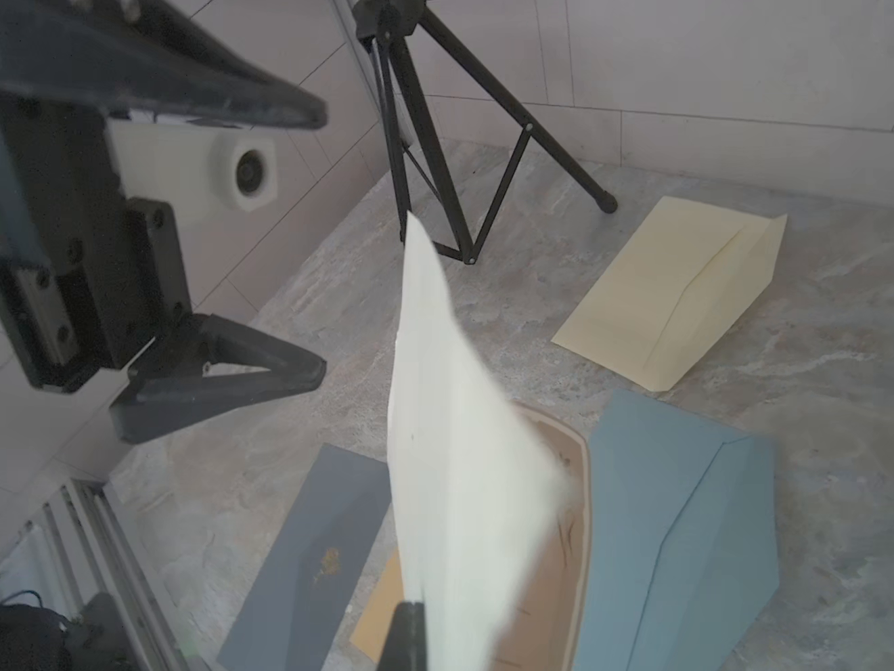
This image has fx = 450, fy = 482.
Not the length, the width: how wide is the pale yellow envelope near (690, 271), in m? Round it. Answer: Something like 0.14 m.
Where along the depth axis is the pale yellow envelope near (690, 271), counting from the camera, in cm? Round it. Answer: Depth: 47 cm.
